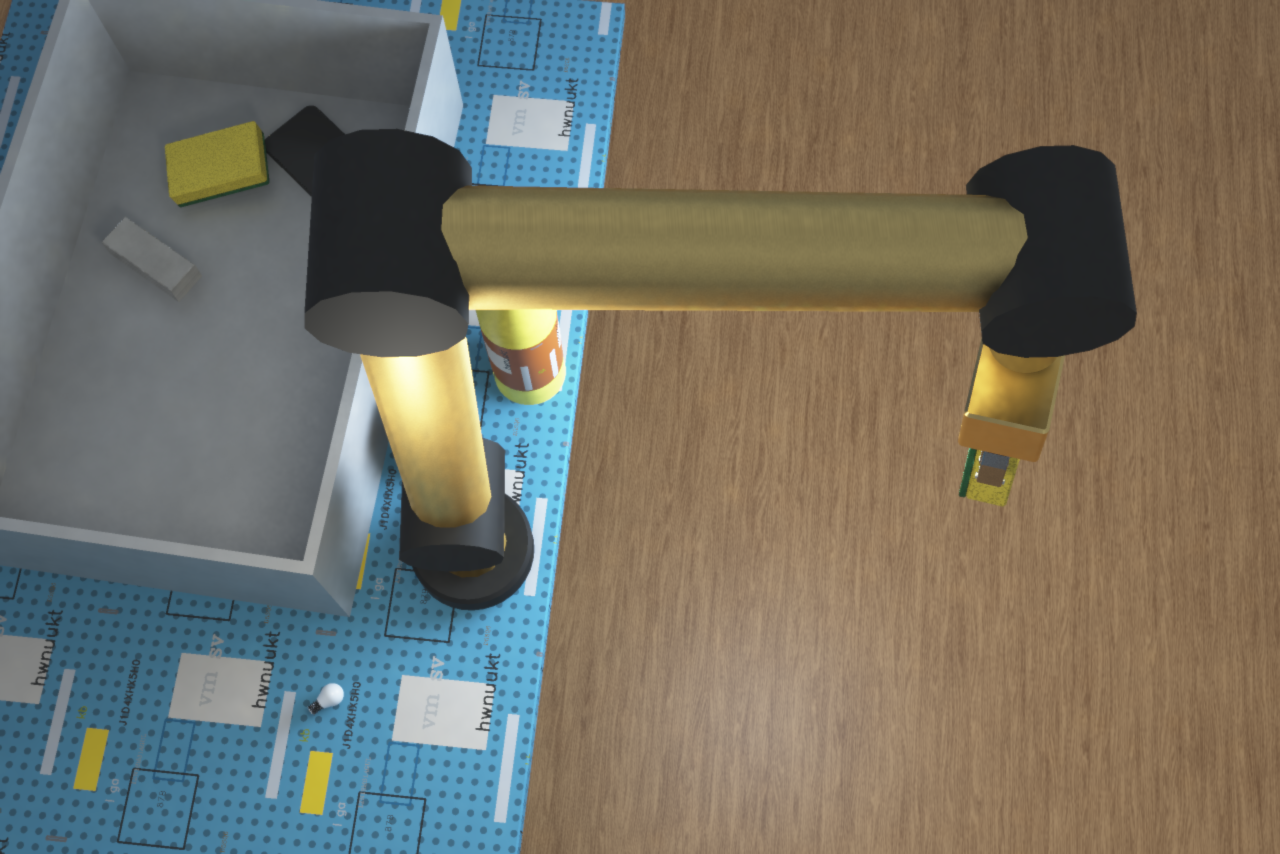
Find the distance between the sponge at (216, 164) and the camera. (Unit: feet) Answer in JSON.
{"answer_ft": 5.3}
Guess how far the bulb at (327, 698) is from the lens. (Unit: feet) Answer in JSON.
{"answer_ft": 4.7}
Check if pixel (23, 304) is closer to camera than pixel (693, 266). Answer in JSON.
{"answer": false}
